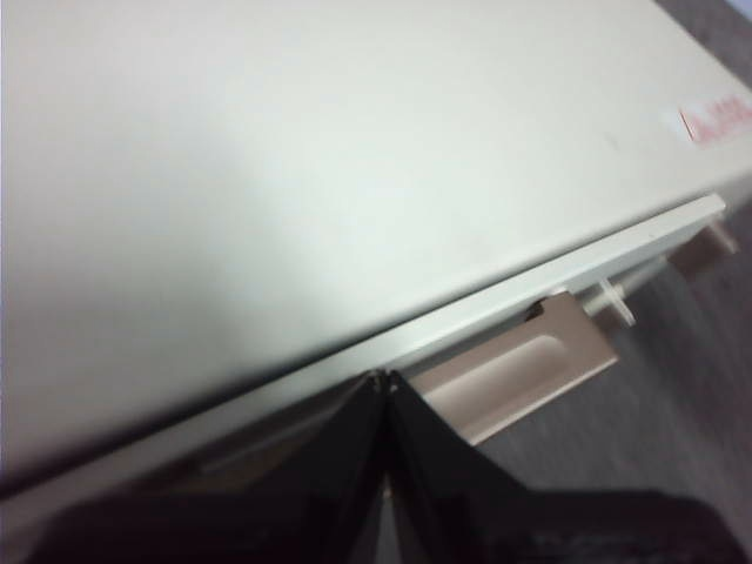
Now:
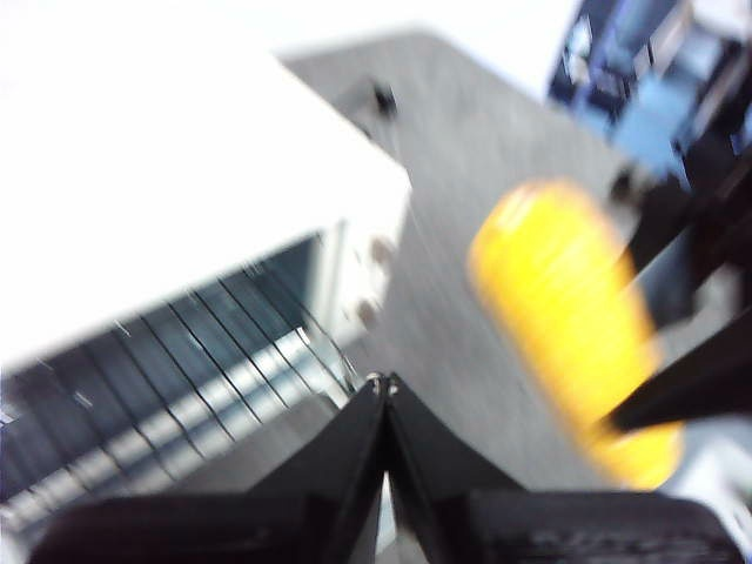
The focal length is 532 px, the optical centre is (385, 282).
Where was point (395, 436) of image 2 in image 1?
on the gripper
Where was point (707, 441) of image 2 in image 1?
out of view
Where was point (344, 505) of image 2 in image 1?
on the gripper
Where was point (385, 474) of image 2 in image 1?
on the gripper
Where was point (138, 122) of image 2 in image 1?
out of view
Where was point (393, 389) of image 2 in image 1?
on the gripper
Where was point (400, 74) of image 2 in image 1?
out of view
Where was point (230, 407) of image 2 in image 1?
hidden
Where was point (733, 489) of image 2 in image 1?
out of view
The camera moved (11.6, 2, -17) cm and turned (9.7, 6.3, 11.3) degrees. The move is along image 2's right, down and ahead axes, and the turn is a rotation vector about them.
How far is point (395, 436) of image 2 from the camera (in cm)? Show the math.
Match in image 1: it moves with the camera, so can't triangulate
Depth ~ 10.2 cm
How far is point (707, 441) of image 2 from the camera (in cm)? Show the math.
Match in image 1: out of view, so can't triangulate
Depth ~ 54.5 cm
